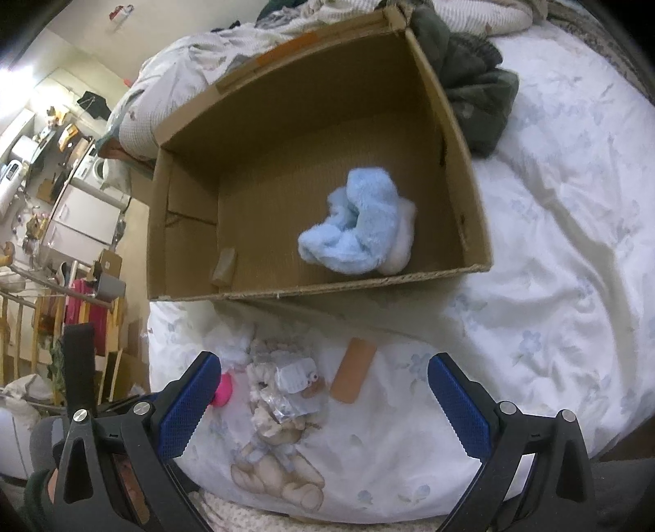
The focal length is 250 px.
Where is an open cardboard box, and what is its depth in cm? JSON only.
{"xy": [414, 278], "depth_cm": 11.7}
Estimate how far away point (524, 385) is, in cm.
13.7
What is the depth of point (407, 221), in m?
0.183
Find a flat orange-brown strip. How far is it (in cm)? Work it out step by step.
Pixel: (354, 377)
Opposite edges: (339, 365), (366, 376)
Size in pixels = √((366 - 339)² + (376 - 365)²) = 29 px
Actual size ≈ 2.4 cm
Depth = focal length × actual size / size in pixels = 250 × 2.4 / 29 = 20.7 cm
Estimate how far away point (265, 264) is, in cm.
26.5
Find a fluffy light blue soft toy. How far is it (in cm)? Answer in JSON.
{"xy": [358, 223], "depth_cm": 17.7}
